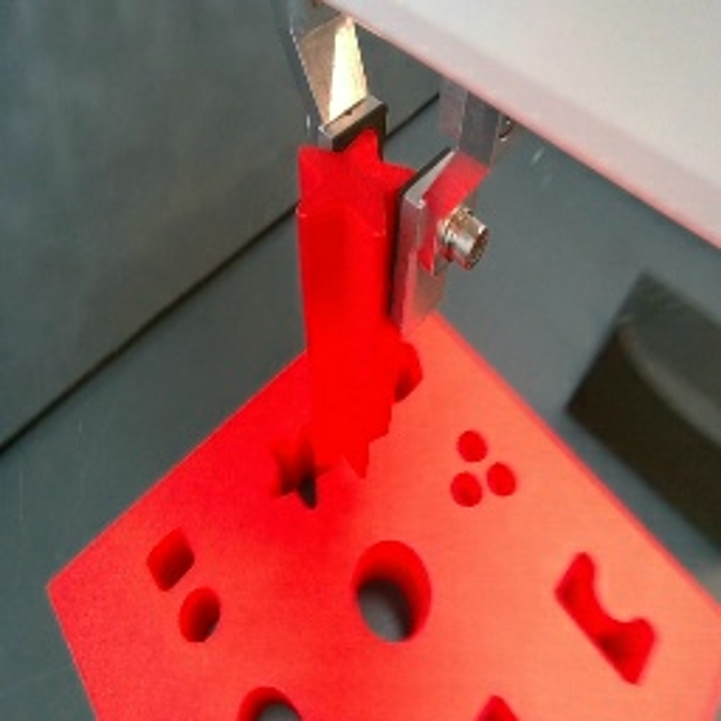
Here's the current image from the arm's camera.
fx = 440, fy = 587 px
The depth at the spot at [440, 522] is 22.0 cm.
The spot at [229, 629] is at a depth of 19.3 cm.
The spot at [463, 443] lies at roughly 24.6 cm from the camera.
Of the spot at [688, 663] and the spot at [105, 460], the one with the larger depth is the spot at [105, 460].
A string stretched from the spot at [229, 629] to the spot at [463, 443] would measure 13.9 cm.
